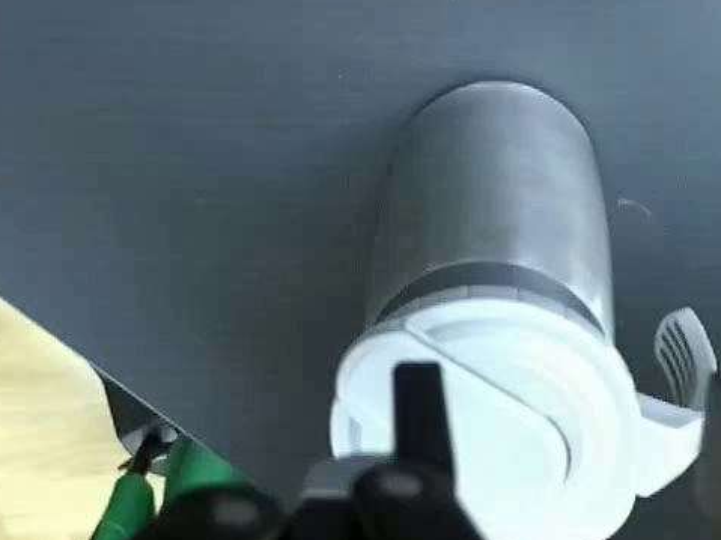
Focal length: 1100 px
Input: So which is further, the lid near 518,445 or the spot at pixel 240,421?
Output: It would be the spot at pixel 240,421.
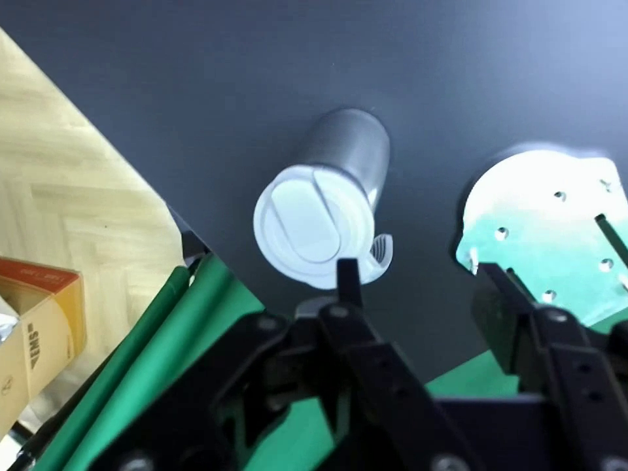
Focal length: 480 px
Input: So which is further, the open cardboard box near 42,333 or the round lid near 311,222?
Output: It would be the open cardboard box.
